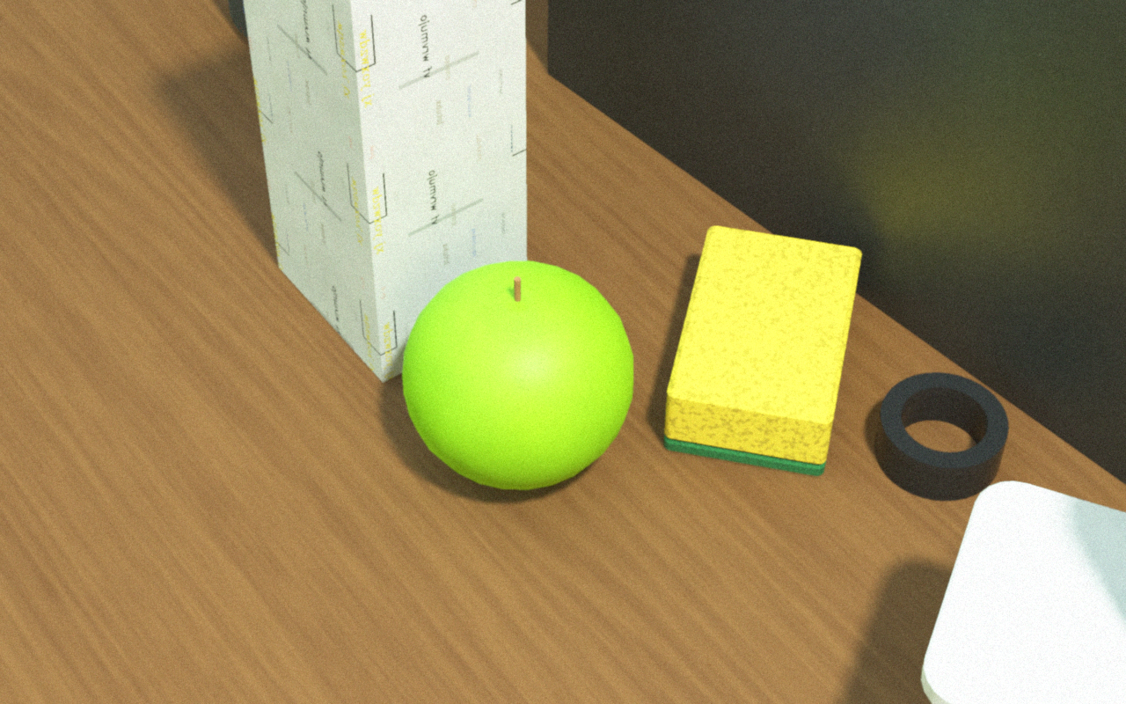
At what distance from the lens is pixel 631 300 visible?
2.638 ft

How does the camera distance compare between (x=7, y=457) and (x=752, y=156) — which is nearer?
(x=7, y=457)

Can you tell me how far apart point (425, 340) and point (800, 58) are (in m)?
0.187

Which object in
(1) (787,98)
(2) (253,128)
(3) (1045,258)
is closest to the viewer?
(3) (1045,258)

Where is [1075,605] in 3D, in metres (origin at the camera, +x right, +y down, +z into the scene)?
(0.153, 0.076, 0.593)

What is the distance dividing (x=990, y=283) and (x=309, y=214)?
0.258m

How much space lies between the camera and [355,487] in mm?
736

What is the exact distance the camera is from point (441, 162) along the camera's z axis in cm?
71.3

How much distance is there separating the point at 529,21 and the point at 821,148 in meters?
0.205

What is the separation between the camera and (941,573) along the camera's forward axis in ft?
2.334

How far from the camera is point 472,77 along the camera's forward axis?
0.696m

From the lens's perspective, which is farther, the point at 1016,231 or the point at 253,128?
the point at 253,128

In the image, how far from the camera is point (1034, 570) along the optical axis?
0.602 meters

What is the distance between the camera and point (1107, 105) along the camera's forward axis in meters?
0.653

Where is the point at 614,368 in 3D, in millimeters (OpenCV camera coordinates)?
(18, 6, 699)

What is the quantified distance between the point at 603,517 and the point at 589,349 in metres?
0.071

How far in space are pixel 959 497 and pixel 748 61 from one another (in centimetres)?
19.1

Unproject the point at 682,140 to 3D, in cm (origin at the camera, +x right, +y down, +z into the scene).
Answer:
(5.1, -9.0, 84.8)

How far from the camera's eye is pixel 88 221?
0.833 m

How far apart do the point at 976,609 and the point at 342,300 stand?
290 millimetres

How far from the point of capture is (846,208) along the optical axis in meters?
0.785

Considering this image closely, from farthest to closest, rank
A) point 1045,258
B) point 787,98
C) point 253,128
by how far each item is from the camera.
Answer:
1. point 253,128
2. point 787,98
3. point 1045,258
